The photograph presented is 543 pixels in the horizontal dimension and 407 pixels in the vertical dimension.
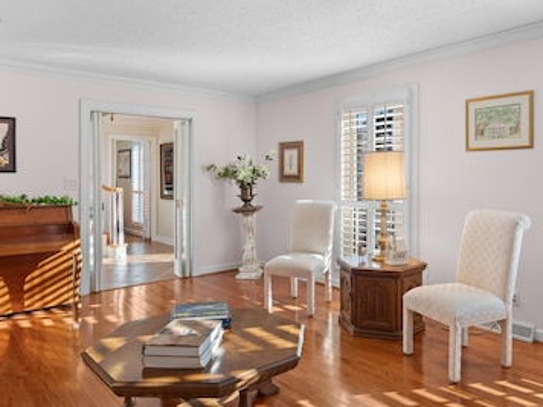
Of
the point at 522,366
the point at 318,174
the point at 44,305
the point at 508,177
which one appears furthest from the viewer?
the point at 318,174

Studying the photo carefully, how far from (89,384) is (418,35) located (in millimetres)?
3378

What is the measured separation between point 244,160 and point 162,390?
4251 millimetres

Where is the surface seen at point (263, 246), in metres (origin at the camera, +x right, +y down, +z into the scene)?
(-0.10, 0.56, 6.45)

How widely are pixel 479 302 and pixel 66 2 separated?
127 inches

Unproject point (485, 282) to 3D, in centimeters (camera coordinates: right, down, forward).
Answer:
(145, 53, 320)

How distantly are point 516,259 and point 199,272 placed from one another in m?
3.96

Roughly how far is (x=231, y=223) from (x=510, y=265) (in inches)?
155

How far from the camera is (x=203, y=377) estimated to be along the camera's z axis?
6.44 ft

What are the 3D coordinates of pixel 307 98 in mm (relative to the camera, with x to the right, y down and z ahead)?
(430, -1243, 5606)

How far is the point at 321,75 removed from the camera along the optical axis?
17.0 feet

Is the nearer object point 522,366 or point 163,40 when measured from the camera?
point 522,366

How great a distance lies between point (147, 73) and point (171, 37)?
4.53 ft

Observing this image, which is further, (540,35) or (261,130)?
(261,130)

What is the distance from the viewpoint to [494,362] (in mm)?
3165

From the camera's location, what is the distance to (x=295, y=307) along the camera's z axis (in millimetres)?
4582

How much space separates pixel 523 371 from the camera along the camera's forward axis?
9.86 feet

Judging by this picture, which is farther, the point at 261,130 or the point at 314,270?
the point at 261,130

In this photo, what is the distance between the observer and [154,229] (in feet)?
30.1

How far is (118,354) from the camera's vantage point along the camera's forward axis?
223cm

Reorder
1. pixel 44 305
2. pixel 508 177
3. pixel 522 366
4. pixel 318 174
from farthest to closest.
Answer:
pixel 318 174 → pixel 44 305 → pixel 508 177 → pixel 522 366

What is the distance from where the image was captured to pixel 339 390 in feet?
9.12

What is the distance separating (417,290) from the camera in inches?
129
